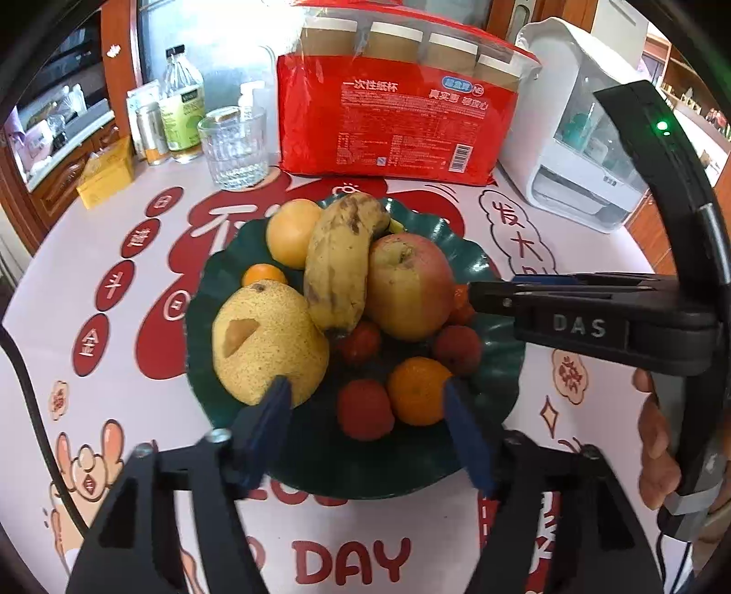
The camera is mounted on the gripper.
* **nearer item, the speckled pear at (270, 347) vs the bottle at (183, 110):** The speckled pear.
* **the red tomato at (366, 408) ↔ the spot at (476, 240) distance:** 0.220 meters.
* **the green plate at (484, 267) observed depth:** 0.218 meters.
* **estimated depth of the spot at (476, 240):** 0.275 meters.
* **closest between the spot at (593, 354) and the spotted banana at (340, 266):** The spot at (593, 354).
* **distance the speckled pear at (270, 347) to the bottle at (183, 110):** 0.390 meters.
* **sensor-to-small orange at (417, 387) distance:** 0.144 meters.
* **lens-to-yellow-orange round fruit at (292, 234) distance:** 0.185 meters.
